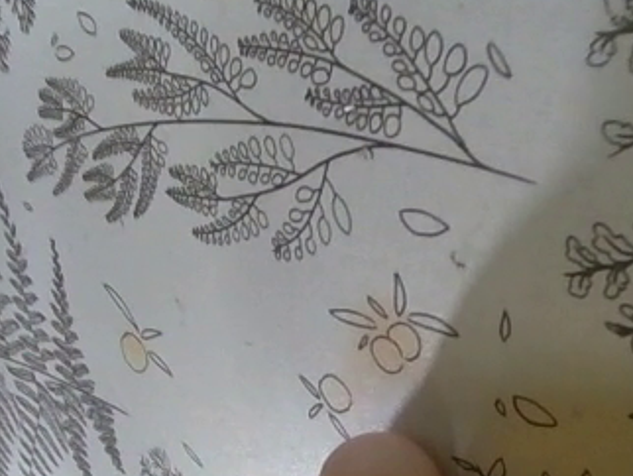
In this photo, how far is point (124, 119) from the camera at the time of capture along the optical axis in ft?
0.408

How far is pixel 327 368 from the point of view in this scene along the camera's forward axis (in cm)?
10.4

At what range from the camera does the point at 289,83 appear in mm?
95

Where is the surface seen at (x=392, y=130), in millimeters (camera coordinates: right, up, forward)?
(8, 12, 86)

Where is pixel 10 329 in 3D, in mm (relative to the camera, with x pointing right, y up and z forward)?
(-72, -22, 183)

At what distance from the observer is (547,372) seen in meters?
0.079

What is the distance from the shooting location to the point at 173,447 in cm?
14.1

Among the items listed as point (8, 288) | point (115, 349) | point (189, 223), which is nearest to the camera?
point (189, 223)

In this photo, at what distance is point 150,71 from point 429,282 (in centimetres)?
5.6

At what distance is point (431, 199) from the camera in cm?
8.4

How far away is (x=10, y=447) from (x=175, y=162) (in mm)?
126

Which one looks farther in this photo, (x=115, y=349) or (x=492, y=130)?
(x=115, y=349)

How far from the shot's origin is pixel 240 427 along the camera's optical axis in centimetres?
12.3

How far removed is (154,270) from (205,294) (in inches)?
0.54

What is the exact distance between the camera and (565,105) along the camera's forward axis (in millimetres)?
70

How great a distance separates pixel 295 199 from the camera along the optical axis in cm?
10.0

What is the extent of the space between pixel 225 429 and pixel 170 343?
18 mm

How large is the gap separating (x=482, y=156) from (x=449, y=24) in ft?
0.045

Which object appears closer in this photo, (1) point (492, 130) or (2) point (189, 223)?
(1) point (492, 130)

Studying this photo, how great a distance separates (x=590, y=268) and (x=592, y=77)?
18 mm

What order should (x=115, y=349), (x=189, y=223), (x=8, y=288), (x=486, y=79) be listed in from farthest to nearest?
(x=8, y=288) > (x=115, y=349) > (x=189, y=223) > (x=486, y=79)

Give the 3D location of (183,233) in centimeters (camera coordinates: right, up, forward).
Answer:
(-2.1, 0.1, 12.0)
